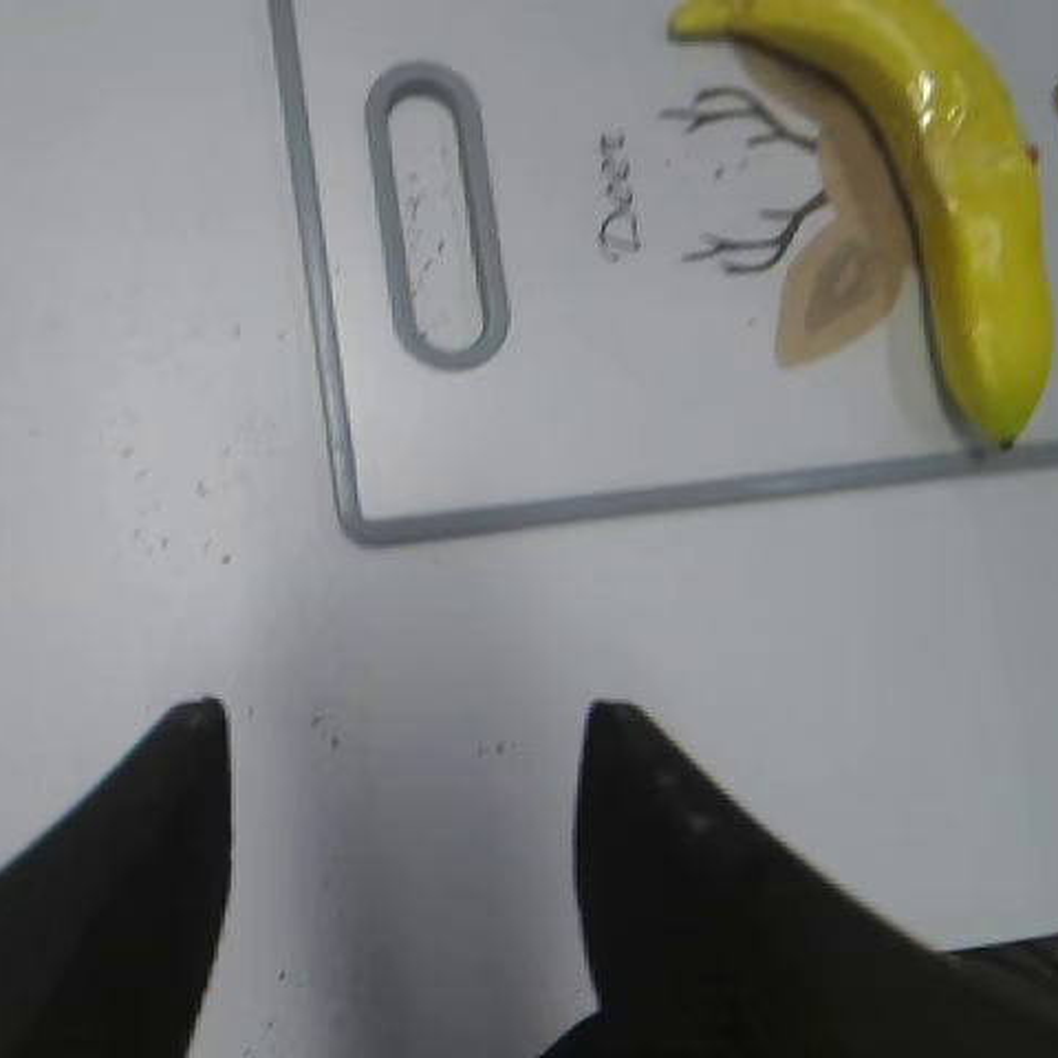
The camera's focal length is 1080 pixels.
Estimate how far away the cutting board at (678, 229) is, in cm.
36.2
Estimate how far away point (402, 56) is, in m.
0.363
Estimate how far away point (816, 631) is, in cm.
36.2
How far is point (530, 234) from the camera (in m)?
0.360
